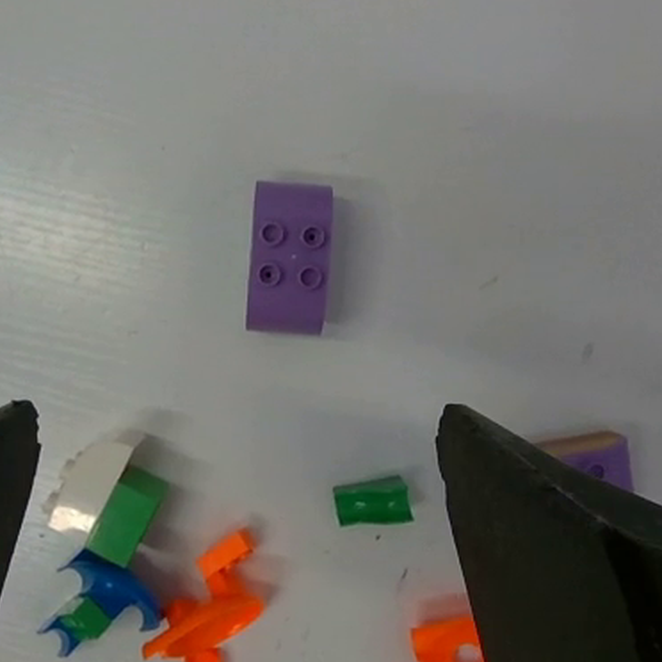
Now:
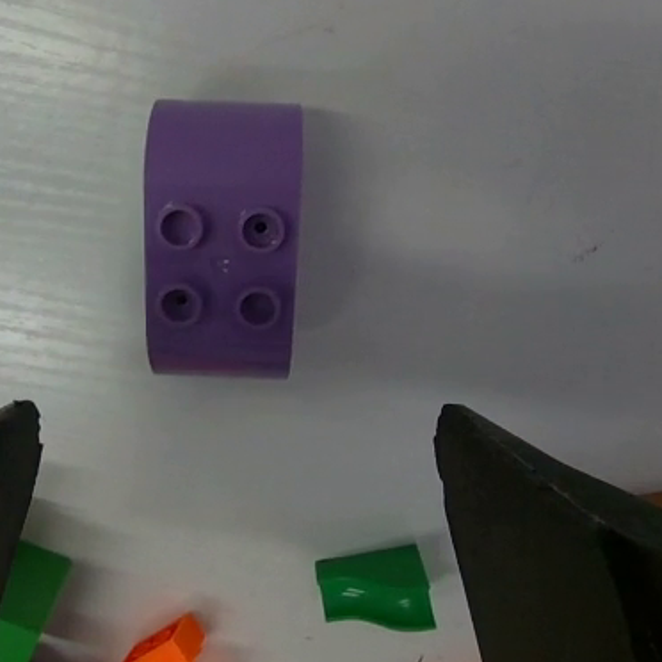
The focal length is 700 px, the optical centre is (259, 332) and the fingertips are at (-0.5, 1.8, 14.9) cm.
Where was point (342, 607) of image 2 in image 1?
[351, 516]
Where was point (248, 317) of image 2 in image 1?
[304, 281]
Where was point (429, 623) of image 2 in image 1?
[408, 517]
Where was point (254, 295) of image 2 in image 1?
[308, 269]
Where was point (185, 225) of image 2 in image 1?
[274, 232]
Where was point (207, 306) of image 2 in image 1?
[282, 276]
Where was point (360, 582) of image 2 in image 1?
[364, 497]
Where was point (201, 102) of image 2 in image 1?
[282, 182]
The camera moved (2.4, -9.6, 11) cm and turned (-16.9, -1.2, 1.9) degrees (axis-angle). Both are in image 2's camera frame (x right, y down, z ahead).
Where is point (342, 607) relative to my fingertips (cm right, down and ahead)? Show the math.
In image 1: (351, 516)
Lens distortion: small
Corrected for the turn = (351, 516) rotated by (16.9, 1.2, -1.9) degrees = (365, 302)
Parallax in y = 302 − 607 = -305 px
Pixels from centre = 302 − 332 = -30 px
Depth = (focal length × move down − pixels from centre × move ahead) ÷ parallax = (700 × (-9.6) − (-30) × 11) ÷ (-305) = (-6720 − (-330)) ÷ (-305) = -6390 ÷ (-305) = 21.0 cm
Right of the camera = (x − centre x) × depth ÷ focal length = (342 − 259) × 21.0 ÷ 700 = 2.5 cm
Down from the camera = (y − centre y) × depth ÷ focal length = (607 − 332) × 21.0 ÷ 700 = 8.2 cm
Offset = (right, down, depth) − fingertips = (2.5, 8.2, 21.0) − (-0.5, 1.8, 14.9) = (3.0, 6.4, 6.1) cm
Is that point where the fingertips would close? no
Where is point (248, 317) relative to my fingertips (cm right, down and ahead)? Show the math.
In image 1: (304, 281)
Lens distortion: small
Corrected for the turn = (304, 281) rotated by (16.9, 1.2, -1.9) degrees = (317, 60)
Parallax in y = 60 − 317 = -257 px
Pixels from centre = 60 − 332 = -272 px
Depth = (focal length × move down − pixels from centre × move ahead) ÷ parallax = (700 × (-9.6) − (-272) × 11) ÷ (-257) = (-6720 − (-2992)) ÷ (-257) = -3728 ÷ (-257) = 14.5 cm
Right of the camera = (x − centre x) × depth ÷ focal length = (248 − 259) × 14.5 ÷ 700 = -0.2 cm
Down from the camera = (y − centre y) × depth ÷ focal length = (317 − 332) × 14.5 ÷ 700 = -0.3 cm
Offset = (right, down, depth) − fingertips = (-0.2, -0.3, 14.5) − (-0.5, 1.8, 14.9) = (0.3, -2.1, -0.4) cm
Is that point where the fingertips would close? maybe
